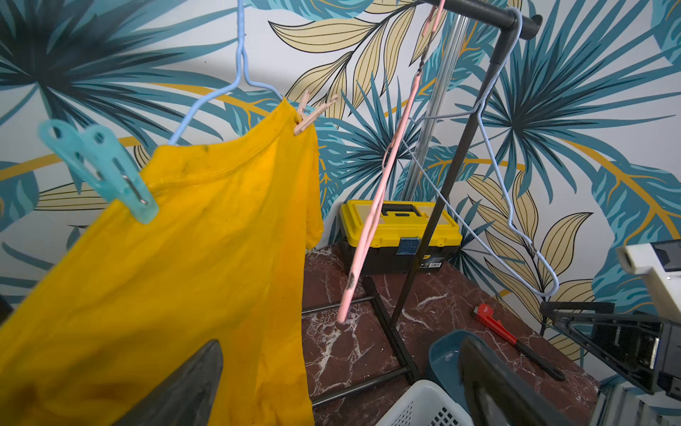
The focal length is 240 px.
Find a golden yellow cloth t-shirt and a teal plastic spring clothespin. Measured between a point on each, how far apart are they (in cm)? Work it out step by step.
Golden yellow cloth t-shirt: at (152, 289), depth: about 13.5 cm
Teal plastic spring clothespin: at (95, 147), depth: about 9.9 cm
Gap in the image plane: about 6.6 cm
Depth gap = 13.5 - 9.9 = 3.6 cm
Distance = sqrt(gap in the image plane^2 + depth gap^2) = sqrt(6.6^2 + 3.6^2) = 7.5 cm
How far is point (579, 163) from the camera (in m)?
0.564
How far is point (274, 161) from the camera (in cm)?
24.9
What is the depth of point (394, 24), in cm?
61.3
